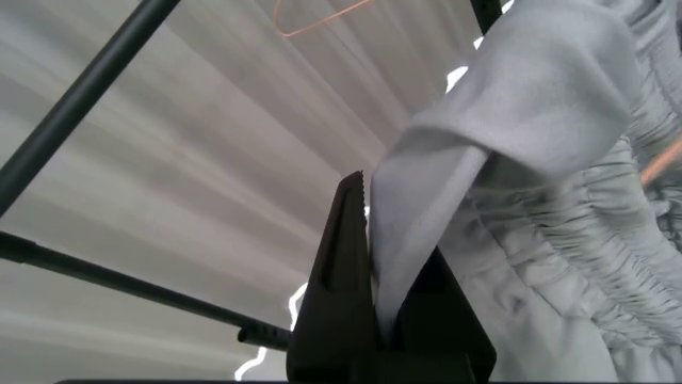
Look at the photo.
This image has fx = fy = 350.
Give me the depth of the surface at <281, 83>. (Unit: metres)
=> approx. 1.105 metres
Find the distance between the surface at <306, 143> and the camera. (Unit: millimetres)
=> approx. 1239 millimetres
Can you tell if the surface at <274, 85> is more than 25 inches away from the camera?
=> yes
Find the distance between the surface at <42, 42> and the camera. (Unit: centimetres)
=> approx. 71.8 centimetres
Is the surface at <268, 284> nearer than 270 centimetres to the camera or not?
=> yes
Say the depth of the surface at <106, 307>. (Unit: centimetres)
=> approx. 102.7 centimetres
